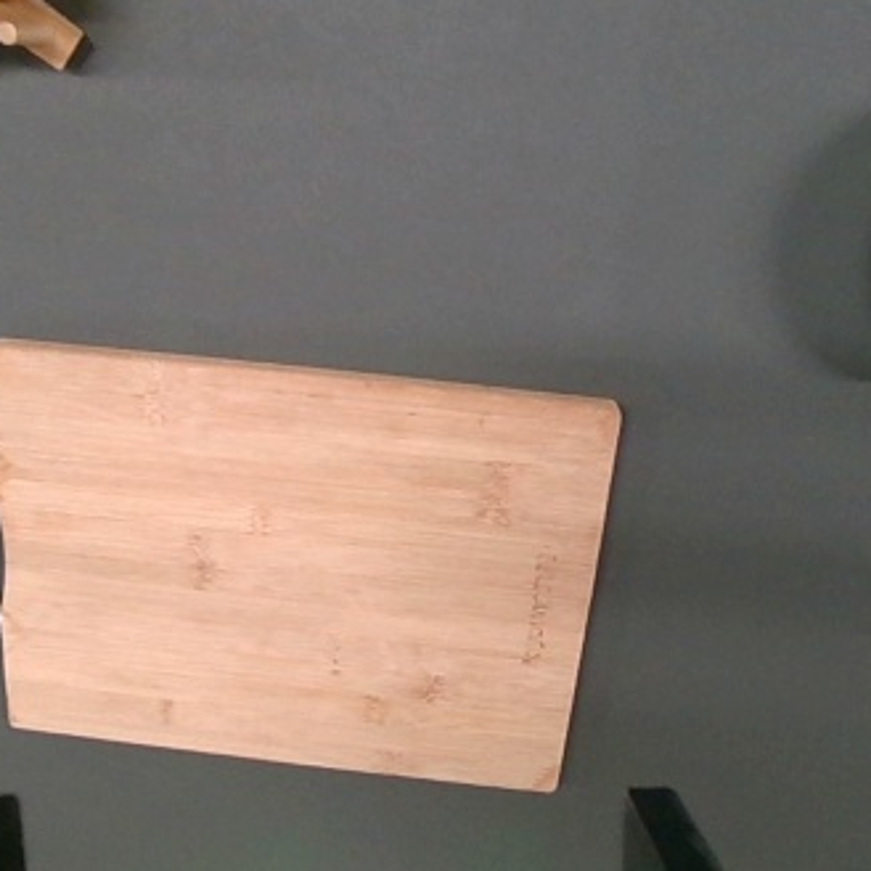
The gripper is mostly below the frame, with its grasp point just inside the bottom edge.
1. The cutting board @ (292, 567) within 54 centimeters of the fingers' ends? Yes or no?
Yes.
